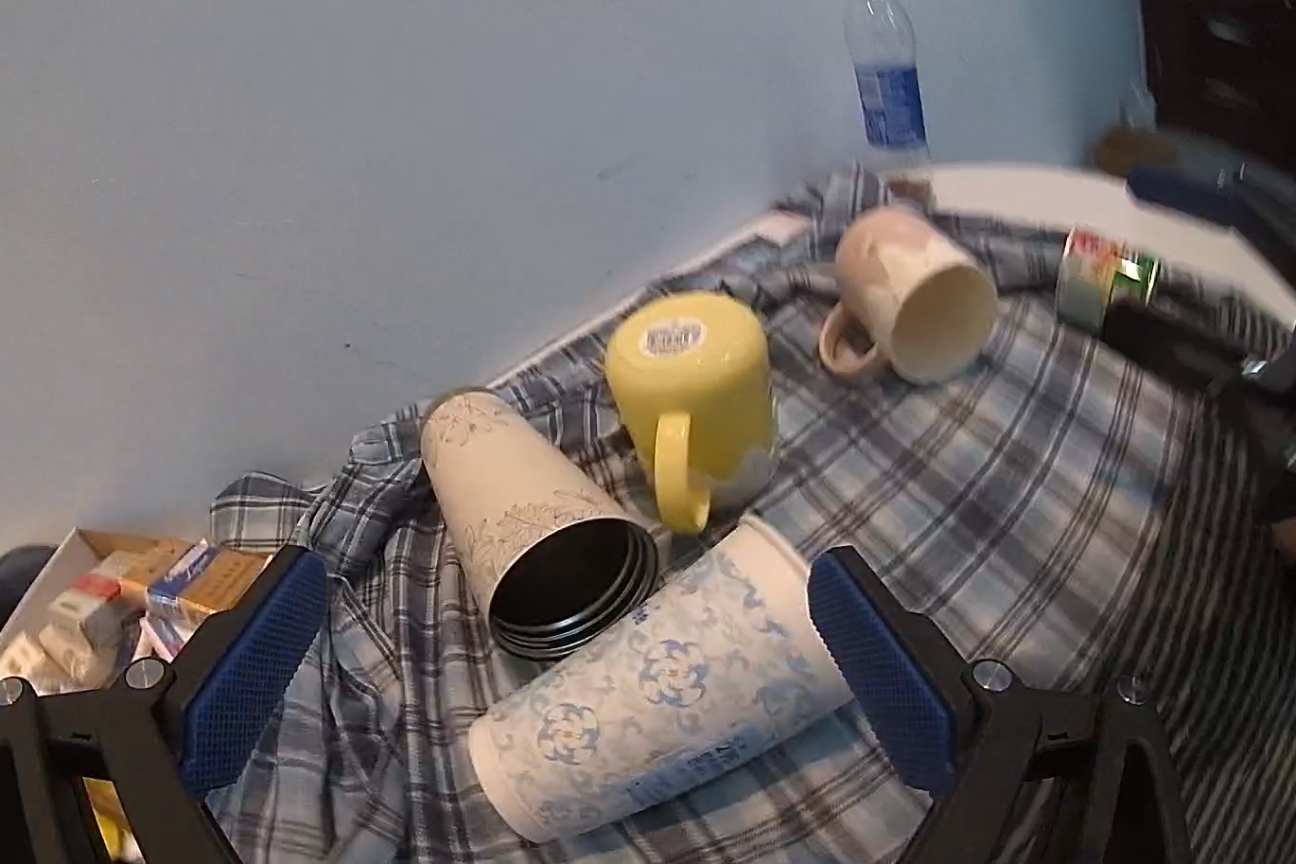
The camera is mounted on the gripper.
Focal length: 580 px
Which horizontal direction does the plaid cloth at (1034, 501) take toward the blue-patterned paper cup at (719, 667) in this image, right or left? left
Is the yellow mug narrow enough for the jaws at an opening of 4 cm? no
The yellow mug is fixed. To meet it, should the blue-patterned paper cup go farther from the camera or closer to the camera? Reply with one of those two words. farther
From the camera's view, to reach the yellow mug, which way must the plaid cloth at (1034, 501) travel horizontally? left
